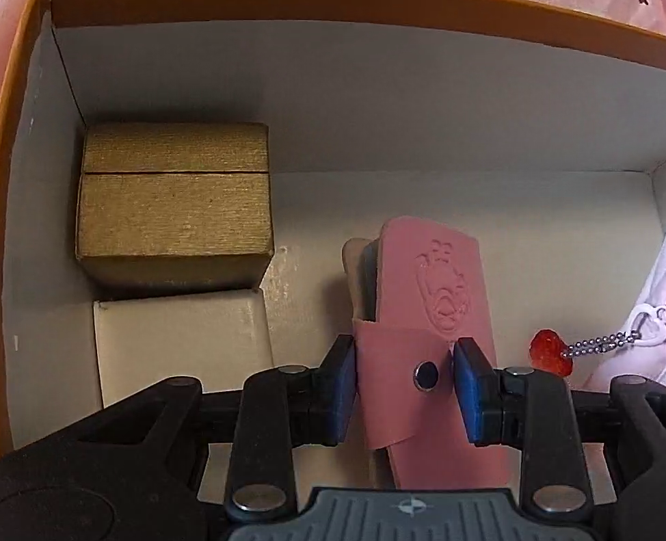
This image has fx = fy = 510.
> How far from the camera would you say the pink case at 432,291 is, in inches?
6.1 inches
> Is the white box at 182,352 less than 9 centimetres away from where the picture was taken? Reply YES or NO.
NO
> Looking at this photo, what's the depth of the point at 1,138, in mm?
81 millimetres
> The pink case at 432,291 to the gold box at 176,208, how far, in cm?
8.1 centimetres
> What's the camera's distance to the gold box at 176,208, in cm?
14.2 centimetres
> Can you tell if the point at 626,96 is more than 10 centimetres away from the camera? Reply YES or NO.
YES
